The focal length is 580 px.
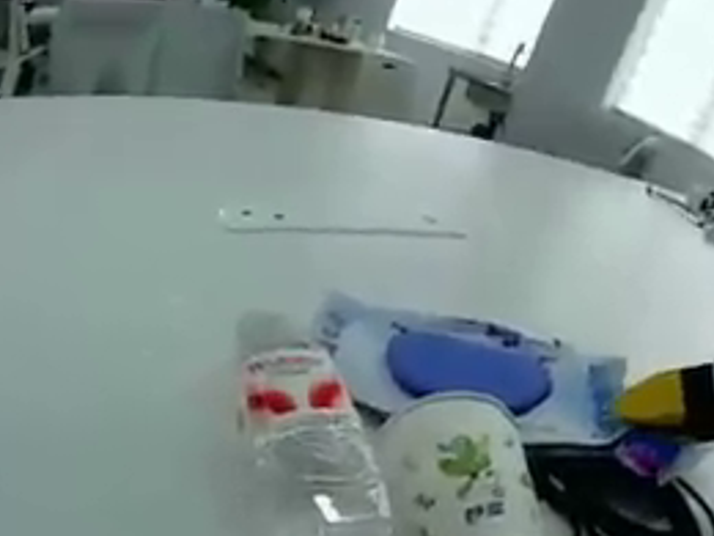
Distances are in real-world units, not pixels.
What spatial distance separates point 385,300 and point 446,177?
1.591 ft

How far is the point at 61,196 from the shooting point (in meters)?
0.53

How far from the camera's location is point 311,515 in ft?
0.71

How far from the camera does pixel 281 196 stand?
0.65 m

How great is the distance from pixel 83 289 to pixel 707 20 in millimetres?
2982

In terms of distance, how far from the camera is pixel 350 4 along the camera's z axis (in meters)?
5.08

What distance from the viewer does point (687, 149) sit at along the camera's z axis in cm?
240.4

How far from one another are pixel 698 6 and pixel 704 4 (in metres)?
0.04

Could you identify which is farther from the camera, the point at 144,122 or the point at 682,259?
the point at 682,259

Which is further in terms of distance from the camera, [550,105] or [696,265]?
[550,105]

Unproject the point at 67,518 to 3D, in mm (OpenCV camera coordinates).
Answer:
(-140, 101, 225)

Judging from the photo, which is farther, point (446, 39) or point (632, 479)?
point (446, 39)

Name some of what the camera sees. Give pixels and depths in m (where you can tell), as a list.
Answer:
- table (17,380): 0.297 m
- cup (468,490): 0.224 m
- black cable (635,509)
- bottle (311,476): 0.227 m

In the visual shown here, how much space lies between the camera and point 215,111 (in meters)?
0.98

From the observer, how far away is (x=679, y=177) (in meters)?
2.43

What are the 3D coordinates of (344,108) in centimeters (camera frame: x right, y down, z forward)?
(-11.3, -100.7, 358.6)

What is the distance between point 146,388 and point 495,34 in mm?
3798

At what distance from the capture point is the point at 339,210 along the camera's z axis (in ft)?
2.13
